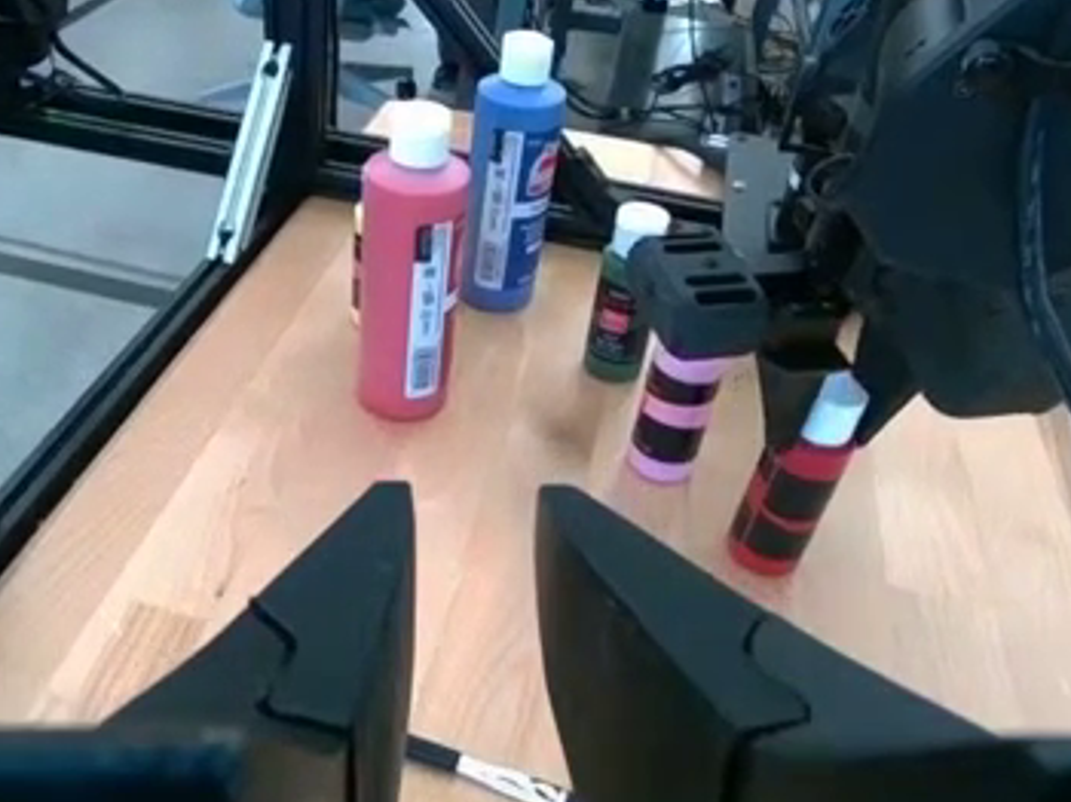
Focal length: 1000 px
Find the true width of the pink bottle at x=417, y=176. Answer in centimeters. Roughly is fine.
5 centimeters.
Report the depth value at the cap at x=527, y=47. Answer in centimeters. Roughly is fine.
54 centimeters.
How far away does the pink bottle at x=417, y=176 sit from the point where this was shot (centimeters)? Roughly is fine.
45 centimeters.
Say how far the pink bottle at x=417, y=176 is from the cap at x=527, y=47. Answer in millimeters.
133 millimeters.
